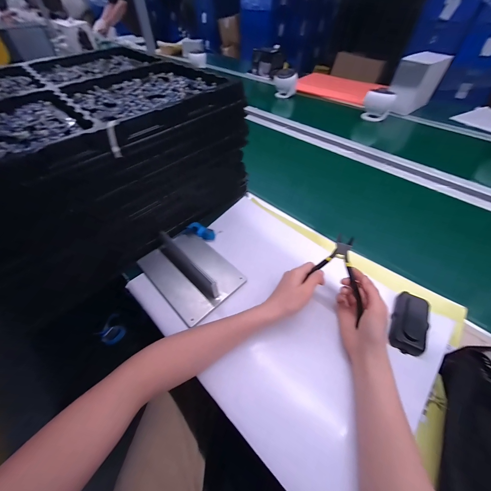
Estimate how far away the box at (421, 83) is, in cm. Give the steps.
Edge pixels: (432, 52), (396, 114)
Physical size ≈ 32.9 cm
Apparent size = √((432 - 396)² + (114 - 52)²) = 72 px
Focal length ≈ 220 px
Distance = focal length × physical size / apparent size = 220 × 32.9 / 72 = 100.5 cm
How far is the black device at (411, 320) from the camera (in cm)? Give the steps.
Edge pixels: (413, 295), (403, 353)
Physical size ≈ 10.3 cm
Apparent size = √((413 - 403)² + (353 - 295)²) = 59 px
Distance = focal length × physical size / apparent size = 220 × 10.3 / 59 = 38.4 cm
